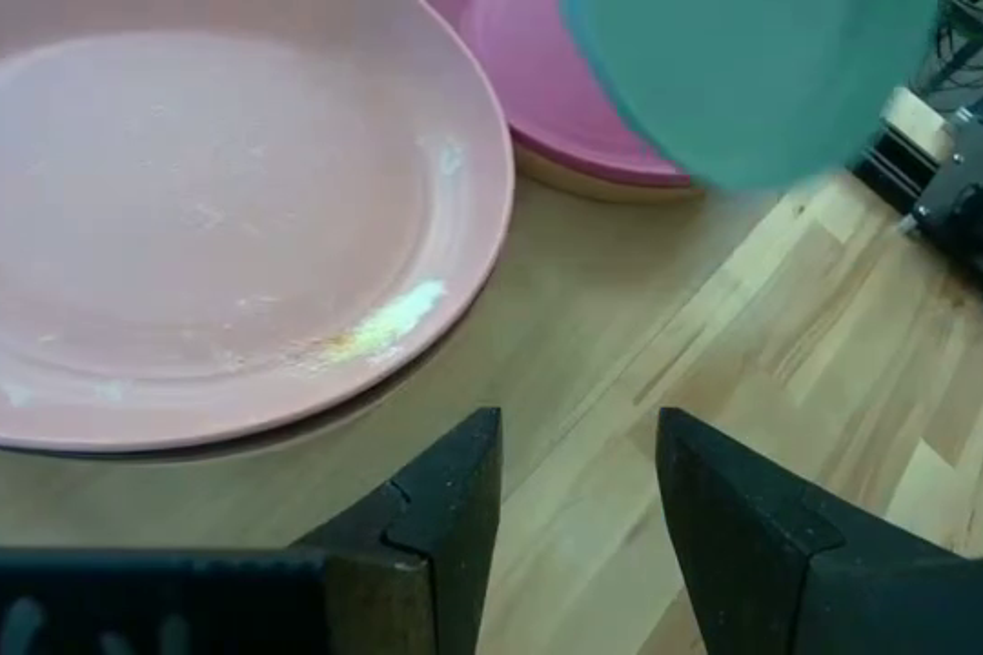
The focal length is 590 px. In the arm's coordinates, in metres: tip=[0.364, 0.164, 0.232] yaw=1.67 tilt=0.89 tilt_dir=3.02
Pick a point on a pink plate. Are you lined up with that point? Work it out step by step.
Pink plate: at (184, 219)
Spot straight below the gripper: (510, 513)
Offset right in the image ≈ -0.104 m
Offset up in the image ≈ 0.080 m
Image right, in the arm's axes = (cos(yaw), sin(yaw)) = (cos(1.67), sin(1.67)) = (-0.099, 0.995)
Image up, in the arm's axes = (-sin(yaw), cos(yaw)) = (-0.995, -0.099)
Move = offset right × image right + offset up × image up = -0.104 × (-0.099, 0.995) + 0.080 × (-0.995, -0.099) = (-0.069, -0.111) m
Target = tip + move = (0.364, 0.164) + (-0.069, -0.111) = (0.295, 0.053) m
Distance to move = √((-0.069)² + (-0.111)²) = 0.131 m
Lined up (within 0.02 m)? 0.131 ≥ 0.02, so no
